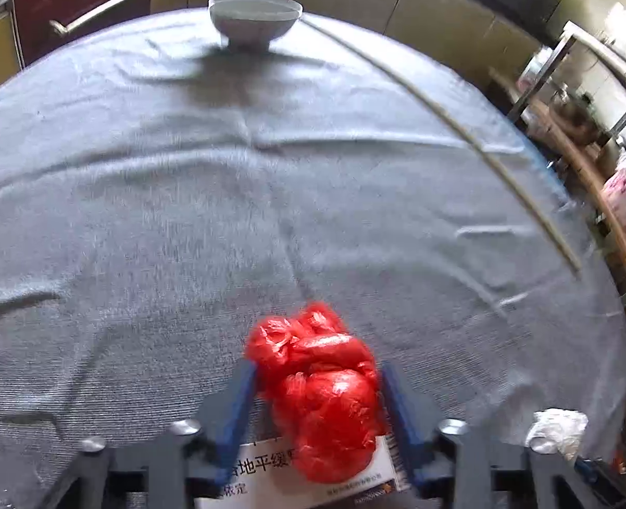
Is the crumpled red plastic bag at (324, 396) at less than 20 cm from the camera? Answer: yes
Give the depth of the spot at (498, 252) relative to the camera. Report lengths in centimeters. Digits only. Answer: 25.0
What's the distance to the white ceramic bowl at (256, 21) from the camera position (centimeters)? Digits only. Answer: 29.4
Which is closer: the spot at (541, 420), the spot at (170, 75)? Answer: spot at (541, 420)
